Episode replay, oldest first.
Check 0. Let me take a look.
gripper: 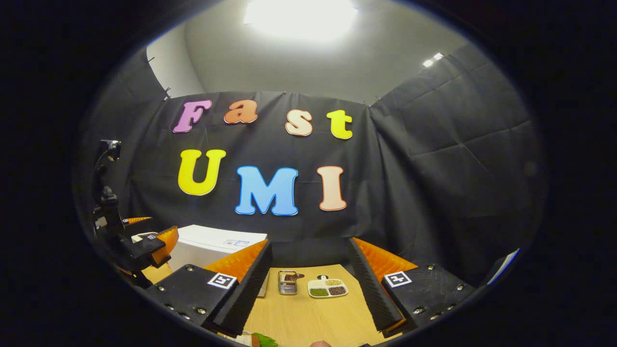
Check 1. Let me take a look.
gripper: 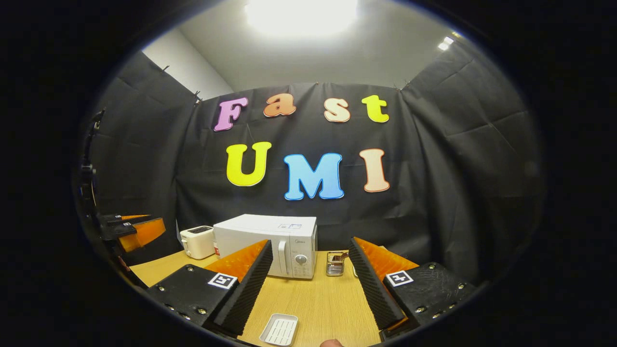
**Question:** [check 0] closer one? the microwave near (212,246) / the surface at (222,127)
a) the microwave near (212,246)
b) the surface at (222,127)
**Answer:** a

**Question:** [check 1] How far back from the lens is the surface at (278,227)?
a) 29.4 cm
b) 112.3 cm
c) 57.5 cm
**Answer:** c

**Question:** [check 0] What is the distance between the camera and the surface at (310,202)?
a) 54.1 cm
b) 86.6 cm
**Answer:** b

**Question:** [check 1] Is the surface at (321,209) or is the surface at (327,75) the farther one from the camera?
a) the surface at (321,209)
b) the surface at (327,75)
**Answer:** b

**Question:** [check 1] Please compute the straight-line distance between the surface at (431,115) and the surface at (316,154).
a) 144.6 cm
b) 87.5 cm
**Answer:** b

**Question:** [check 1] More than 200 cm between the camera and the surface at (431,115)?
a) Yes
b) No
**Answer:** b

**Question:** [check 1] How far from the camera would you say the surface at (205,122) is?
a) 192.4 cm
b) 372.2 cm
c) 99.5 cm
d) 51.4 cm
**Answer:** c

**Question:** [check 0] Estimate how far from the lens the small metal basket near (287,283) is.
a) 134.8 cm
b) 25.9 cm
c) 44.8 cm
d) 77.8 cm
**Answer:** c

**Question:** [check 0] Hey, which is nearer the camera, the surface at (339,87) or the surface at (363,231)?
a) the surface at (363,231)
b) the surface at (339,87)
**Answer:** a

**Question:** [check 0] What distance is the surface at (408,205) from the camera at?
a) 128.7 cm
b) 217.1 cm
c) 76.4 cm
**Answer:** c

